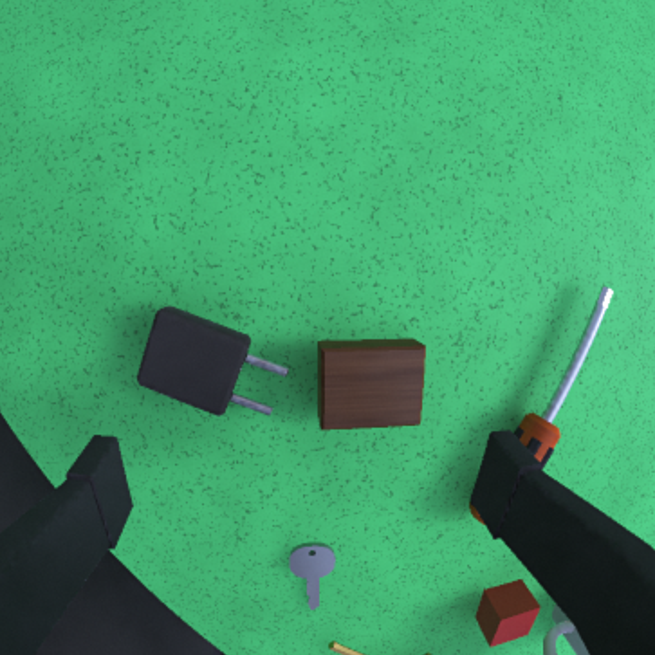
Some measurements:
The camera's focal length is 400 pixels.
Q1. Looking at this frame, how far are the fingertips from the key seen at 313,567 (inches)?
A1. approx. 4.8 inches

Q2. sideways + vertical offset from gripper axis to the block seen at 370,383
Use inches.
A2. right 1.2 inches, up 0.2 inches

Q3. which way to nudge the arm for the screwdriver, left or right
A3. right

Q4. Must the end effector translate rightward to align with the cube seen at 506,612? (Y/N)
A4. Y

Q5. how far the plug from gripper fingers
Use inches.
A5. approx. 2.9 inches

